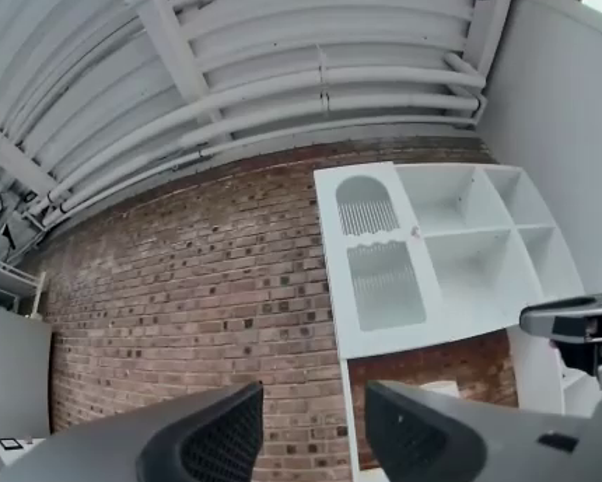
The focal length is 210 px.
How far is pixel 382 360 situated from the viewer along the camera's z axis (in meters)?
0.698

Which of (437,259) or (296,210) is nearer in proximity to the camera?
(437,259)

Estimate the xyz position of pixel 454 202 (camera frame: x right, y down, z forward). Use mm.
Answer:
(752, -215, 915)

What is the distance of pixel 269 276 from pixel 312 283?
8.11 inches

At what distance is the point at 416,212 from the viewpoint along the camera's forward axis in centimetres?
93.1

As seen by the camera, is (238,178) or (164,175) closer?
(238,178)

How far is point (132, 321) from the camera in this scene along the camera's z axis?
0.974m

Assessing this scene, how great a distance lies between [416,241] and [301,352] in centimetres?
59.7

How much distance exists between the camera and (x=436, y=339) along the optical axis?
43.6 cm

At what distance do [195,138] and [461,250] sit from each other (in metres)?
1.531

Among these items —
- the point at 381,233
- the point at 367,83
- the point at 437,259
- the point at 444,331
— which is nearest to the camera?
the point at 444,331

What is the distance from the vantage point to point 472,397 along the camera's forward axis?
21.63 inches

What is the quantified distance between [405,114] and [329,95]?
50.5 centimetres

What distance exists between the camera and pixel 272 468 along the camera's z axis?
545 mm

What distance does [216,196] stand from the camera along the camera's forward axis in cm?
130.3

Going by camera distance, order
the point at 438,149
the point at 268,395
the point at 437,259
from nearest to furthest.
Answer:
the point at 268,395 → the point at 437,259 → the point at 438,149

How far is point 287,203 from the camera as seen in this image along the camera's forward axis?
1.167 meters

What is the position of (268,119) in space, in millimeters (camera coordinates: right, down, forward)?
(-194, -711, 1186)

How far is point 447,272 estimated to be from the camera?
0.765m

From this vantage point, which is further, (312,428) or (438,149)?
(438,149)

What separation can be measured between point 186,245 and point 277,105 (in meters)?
0.958

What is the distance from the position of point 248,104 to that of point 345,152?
704 millimetres

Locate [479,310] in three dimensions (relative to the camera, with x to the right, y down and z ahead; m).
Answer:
(0.723, 0.257, 0.662)
